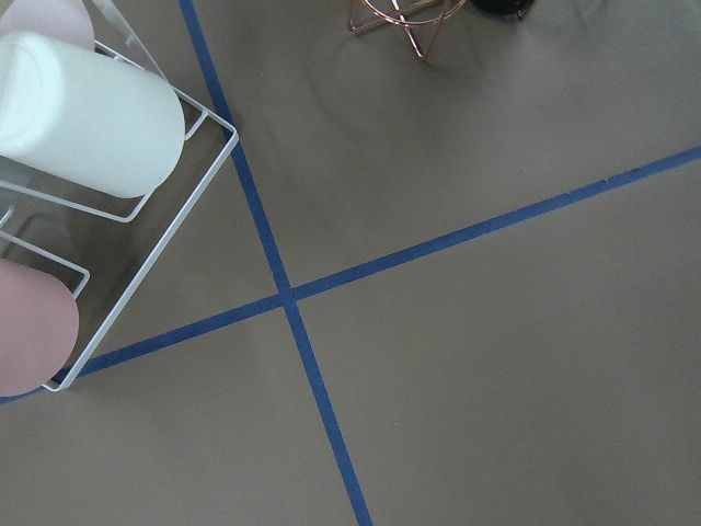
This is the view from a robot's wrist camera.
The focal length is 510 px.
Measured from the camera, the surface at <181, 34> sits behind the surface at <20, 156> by 16.2 centimeters.
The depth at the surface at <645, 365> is 39.4 centimeters.
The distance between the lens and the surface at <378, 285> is 38.7 centimeters.
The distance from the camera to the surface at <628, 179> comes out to 40.6 centimeters.
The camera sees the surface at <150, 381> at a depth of 37.1 centimeters.
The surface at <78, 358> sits 35.8 centimeters from the camera.
